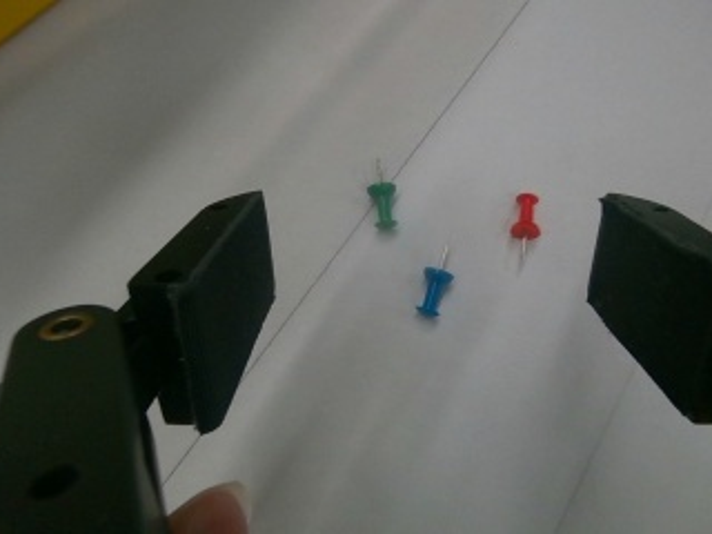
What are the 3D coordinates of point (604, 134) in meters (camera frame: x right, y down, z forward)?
(0.086, -0.046, 0.160)

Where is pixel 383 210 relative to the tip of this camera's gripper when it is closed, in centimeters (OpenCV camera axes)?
(-0.6, -1.3, 4.2)

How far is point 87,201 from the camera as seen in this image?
156mm

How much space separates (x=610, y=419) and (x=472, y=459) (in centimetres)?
4.2

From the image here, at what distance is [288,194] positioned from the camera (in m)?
0.155

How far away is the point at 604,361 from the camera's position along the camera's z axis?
13.6 cm

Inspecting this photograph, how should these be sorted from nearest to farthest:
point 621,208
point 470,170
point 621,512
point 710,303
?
point 710,303 < point 621,208 < point 621,512 < point 470,170

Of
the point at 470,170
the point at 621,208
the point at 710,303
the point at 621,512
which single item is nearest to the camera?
the point at 710,303

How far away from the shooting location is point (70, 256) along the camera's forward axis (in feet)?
0.491

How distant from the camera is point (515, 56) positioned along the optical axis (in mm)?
171

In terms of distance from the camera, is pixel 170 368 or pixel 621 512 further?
pixel 621 512

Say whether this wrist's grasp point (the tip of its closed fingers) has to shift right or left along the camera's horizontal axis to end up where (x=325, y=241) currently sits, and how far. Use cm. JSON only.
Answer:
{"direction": "left", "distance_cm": 2.4}

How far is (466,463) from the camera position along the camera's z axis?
0.419 feet

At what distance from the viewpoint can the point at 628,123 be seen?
0.162m

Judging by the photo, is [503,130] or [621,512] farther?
[503,130]

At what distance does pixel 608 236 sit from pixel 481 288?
5.0cm

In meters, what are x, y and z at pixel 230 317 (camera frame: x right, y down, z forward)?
(-0.022, 0.009, 0.089)

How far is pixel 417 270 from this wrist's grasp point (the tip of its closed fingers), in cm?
4.0

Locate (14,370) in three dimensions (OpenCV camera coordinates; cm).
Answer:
(-4.4, 1.3, 6.7)

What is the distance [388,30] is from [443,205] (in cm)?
7.3

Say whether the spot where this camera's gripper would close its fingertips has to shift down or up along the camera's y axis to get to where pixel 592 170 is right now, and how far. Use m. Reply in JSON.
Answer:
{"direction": "up", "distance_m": 0.028}

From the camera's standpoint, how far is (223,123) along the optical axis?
16.4 centimetres

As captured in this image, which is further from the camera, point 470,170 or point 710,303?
point 470,170

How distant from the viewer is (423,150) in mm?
159

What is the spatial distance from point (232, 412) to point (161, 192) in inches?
2.82

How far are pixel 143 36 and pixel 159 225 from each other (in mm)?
74

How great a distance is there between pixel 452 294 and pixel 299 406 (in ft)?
0.178
